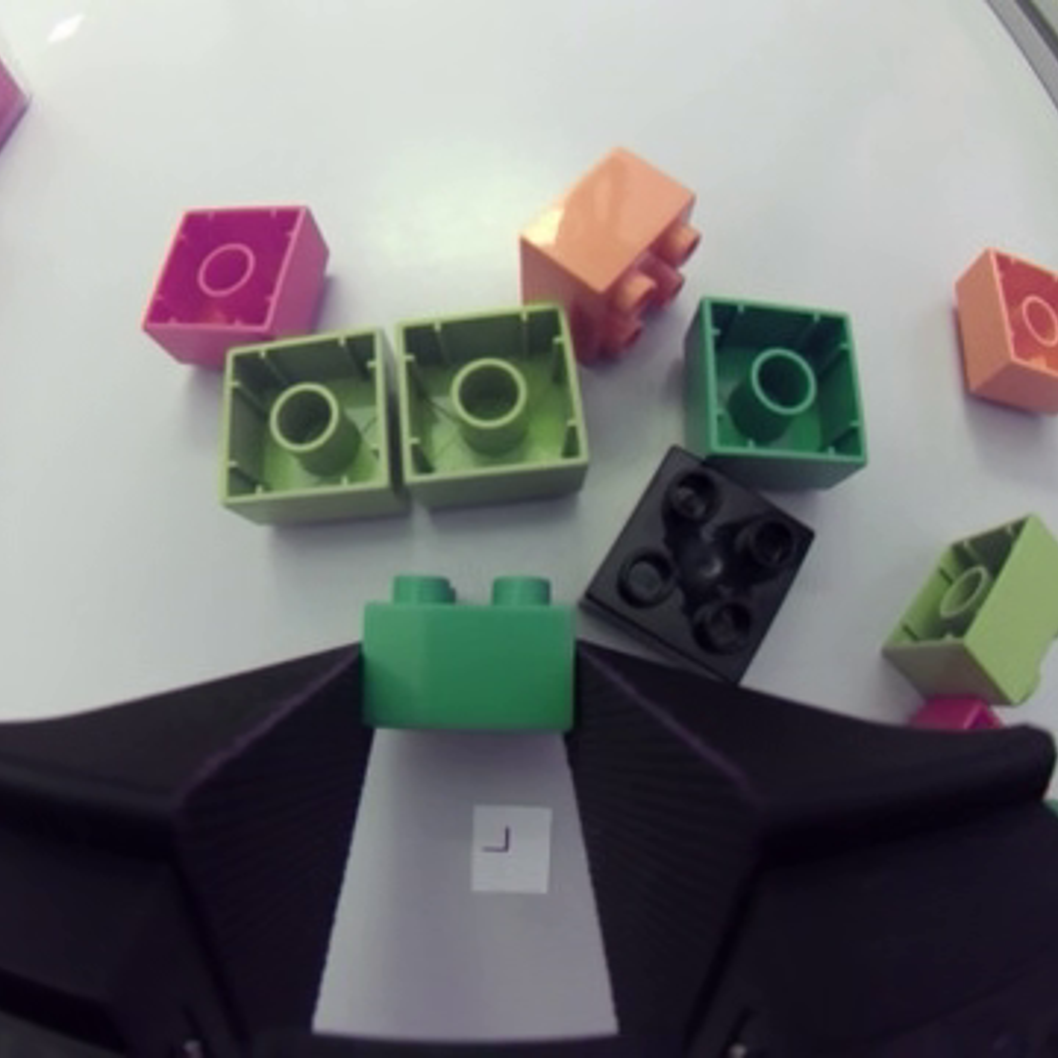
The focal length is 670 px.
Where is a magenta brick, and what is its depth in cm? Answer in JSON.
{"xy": [230, 280], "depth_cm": 13.7}
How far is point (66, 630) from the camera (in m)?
0.14
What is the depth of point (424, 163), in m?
0.16
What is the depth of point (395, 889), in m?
0.11
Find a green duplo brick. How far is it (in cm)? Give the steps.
Pixel: (471, 653)
Edges: (362, 653), (574, 653)
Size in the image = 574 − 362 = 212 px
Real size ≈ 3.1 cm
Distance = focal length × real size ÷ size in the image = 670 × 3.1 ÷ 212 = 9.8 cm
